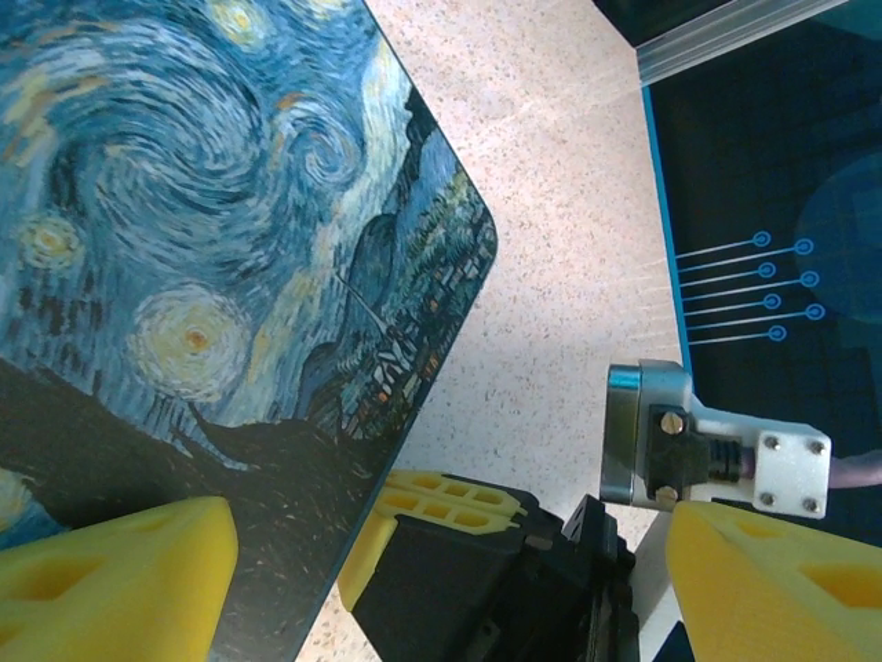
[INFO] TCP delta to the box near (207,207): 0.049 m to the left, 0.046 m up and 0.040 m forward
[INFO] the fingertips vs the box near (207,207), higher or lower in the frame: lower
